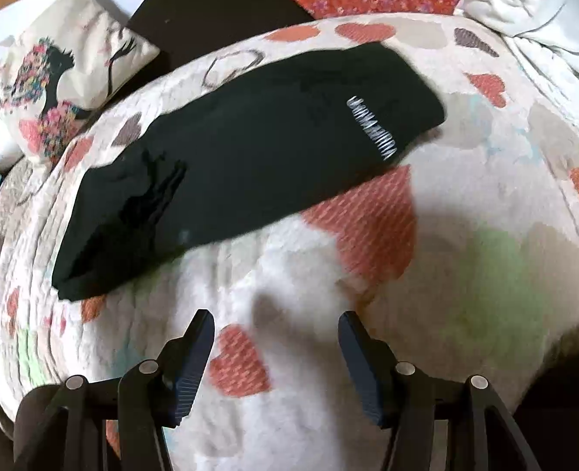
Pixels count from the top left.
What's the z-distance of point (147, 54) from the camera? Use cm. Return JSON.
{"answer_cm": 39.4}

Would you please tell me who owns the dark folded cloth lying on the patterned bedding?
I'm afraid the photo doesn't show who owns the dark cloth.

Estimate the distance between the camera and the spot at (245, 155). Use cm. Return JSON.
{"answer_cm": 19.3}

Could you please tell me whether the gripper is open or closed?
It is open.

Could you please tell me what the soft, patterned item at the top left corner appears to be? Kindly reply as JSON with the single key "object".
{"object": "pillow"}

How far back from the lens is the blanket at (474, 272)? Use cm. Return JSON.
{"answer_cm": 13.6}

